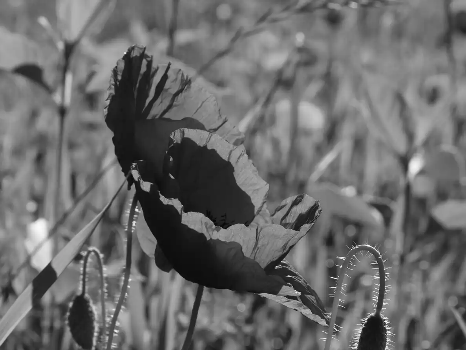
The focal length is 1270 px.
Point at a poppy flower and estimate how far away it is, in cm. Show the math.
Position in the image: (202, 188)
Edges: (116, 65), (322, 324)
Apparent size = sqrt((322 - 116)^2 + (324 - 65)^2) = 331 px
True size ≈ 8.3 cm
Depth = focal length * true size / apparent size = 1270 * 8.3 / 331 = 31.8 cm
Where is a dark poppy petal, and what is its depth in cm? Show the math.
Position in the image: (209, 245)
Edges: (137, 198), (292, 293)
Apparent size = sqrt((292 - 137)^2 + (293 - 198)^2) = 182 px
True size ≈ 4.4 cm
Depth = focal length * true size / apparent size = 1270 * 4.4 / 182 = 30.7 cm
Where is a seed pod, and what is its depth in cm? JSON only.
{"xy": [370, 349], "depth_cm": 34.0}
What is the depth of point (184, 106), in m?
0.33
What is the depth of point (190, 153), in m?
0.32
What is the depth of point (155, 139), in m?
0.32
